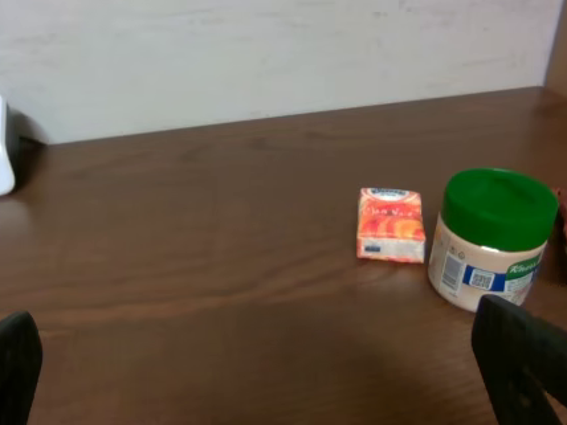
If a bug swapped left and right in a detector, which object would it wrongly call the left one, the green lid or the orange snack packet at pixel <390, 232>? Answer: the green lid
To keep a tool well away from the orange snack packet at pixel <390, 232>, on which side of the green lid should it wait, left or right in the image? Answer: right
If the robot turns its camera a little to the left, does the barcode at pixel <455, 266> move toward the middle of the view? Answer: no
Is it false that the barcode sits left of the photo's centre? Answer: yes
